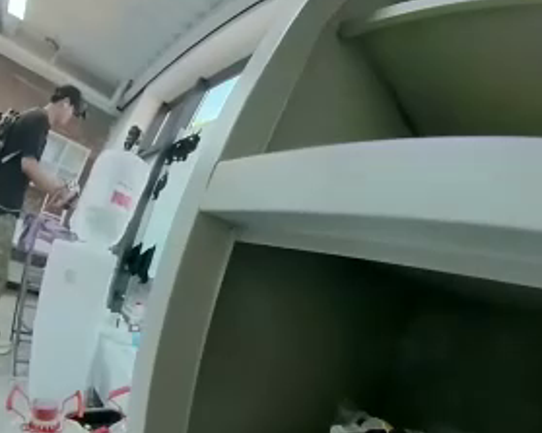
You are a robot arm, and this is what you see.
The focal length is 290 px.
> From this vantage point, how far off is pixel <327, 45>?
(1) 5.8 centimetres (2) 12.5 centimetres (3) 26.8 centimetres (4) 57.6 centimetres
3
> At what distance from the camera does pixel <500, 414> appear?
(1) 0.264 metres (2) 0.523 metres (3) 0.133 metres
1
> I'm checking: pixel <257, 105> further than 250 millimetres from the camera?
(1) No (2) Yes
1
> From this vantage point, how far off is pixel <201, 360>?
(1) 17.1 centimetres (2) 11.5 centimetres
1
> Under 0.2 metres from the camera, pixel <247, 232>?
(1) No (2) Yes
2
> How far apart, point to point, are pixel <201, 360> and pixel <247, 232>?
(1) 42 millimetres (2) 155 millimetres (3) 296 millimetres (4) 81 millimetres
4
